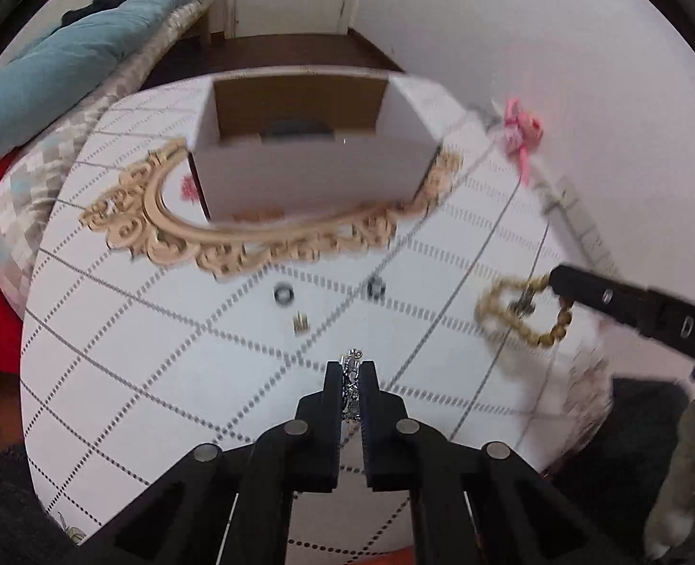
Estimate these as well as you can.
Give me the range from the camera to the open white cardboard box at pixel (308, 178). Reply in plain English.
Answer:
Seen from the camera, the open white cardboard box at pixel (308, 178) lies at a depth of 19.9 centimetres.
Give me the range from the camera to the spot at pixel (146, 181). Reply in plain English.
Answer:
Seen from the camera, the spot at pixel (146, 181) lies at a depth of 21.7 centimetres.
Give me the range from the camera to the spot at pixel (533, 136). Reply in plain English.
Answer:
Seen from the camera, the spot at pixel (533, 136) lies at a depth of 64.6 centimetres.
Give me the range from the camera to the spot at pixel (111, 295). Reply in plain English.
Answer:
Seen from the camera, the spot at pixel (111, 295) lies at a depth of 16.5 centimetres.
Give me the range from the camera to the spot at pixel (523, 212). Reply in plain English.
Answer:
Seen from the camera, the spot at pixel (523, 212) lies at a depth of 28.6 centimetres.
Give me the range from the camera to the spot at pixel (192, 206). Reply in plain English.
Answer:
Seen from the camera, the spot at pixel (192, 206) lies at a depth of 21.3 centimetres.
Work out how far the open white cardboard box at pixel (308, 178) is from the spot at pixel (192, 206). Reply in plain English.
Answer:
Measured point to point, the open white cardboard box at pixel (308, 178) and the spot at pixel (192, 206) are 10.1 centimetres apart.
